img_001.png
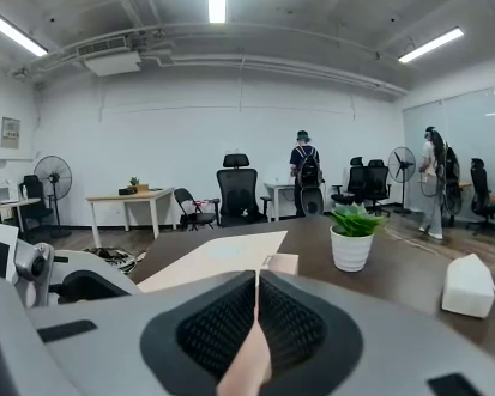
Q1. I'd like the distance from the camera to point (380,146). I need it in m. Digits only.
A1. 3.45

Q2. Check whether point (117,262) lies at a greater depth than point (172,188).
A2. no

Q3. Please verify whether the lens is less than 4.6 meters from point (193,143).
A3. yes

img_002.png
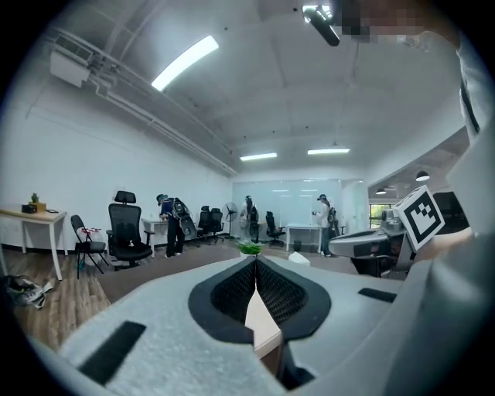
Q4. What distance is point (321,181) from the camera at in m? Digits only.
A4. 3.94

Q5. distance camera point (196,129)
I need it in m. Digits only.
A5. 3.30

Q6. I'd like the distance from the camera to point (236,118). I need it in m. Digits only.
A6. 3.13

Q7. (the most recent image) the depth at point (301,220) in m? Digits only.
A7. 4.08

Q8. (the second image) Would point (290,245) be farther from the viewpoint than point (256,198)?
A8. no

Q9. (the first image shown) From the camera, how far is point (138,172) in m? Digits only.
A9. 2.94

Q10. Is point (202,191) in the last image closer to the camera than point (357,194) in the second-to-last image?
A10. no

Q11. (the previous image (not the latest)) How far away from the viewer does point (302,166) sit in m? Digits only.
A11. 2.49

